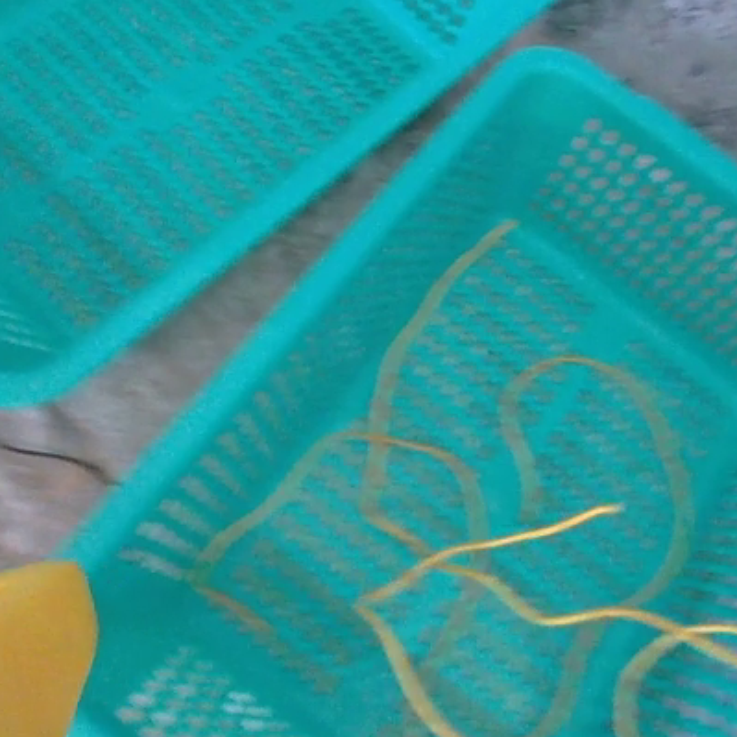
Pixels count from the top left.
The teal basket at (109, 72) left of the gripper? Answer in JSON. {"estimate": true}
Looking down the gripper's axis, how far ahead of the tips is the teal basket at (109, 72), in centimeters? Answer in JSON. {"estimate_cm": 36.1}
